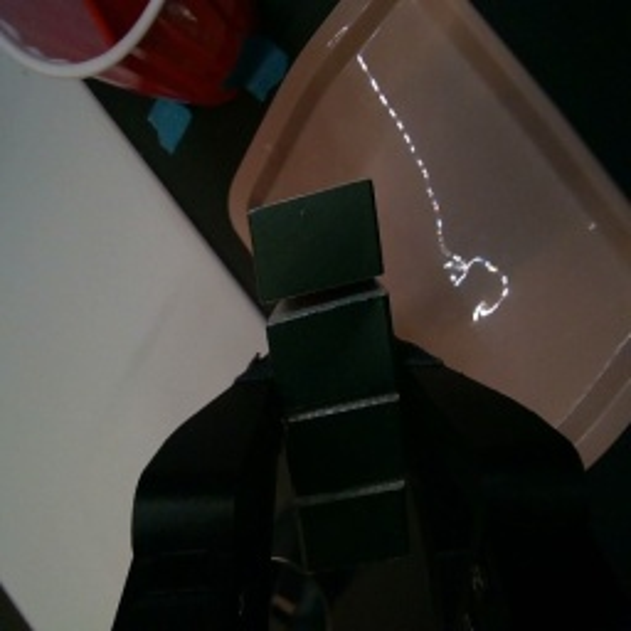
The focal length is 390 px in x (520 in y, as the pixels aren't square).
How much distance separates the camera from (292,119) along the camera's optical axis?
233mm

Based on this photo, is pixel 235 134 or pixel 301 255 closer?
pixel 301 255

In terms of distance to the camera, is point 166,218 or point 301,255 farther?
point 166,218

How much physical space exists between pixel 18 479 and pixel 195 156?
249mm

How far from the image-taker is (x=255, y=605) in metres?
0.091

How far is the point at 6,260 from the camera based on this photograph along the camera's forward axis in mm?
303

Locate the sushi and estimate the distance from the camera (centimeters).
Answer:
(321, 247), 10.1 centimeters

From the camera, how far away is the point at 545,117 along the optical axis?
0.664 ft

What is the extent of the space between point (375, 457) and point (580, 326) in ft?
0.538

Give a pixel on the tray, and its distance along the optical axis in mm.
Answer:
[528,149], 207 mm

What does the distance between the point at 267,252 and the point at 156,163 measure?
0.662 ft

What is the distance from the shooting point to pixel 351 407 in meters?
0.106

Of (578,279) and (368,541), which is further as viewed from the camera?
(578,279)

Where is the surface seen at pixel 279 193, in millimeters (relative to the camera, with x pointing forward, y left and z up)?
(245, 24, 58)

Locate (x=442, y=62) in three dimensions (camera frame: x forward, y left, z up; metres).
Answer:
(0.212, -0.069, 0.105)

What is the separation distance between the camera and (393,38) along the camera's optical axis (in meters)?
0.218

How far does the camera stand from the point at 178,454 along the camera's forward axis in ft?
0.258

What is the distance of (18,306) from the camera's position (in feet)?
0.996

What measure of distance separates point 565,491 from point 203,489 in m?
0.068
